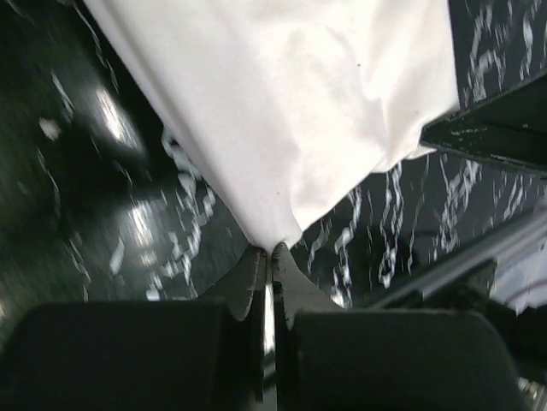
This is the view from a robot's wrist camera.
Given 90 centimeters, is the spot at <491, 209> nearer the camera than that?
Yep.

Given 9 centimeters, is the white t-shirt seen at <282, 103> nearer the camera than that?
Nope.

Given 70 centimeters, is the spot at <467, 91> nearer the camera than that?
Yep.

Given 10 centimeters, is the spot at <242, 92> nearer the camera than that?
Nope.

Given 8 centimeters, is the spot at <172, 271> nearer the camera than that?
Nope.

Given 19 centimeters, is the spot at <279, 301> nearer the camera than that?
Yep.

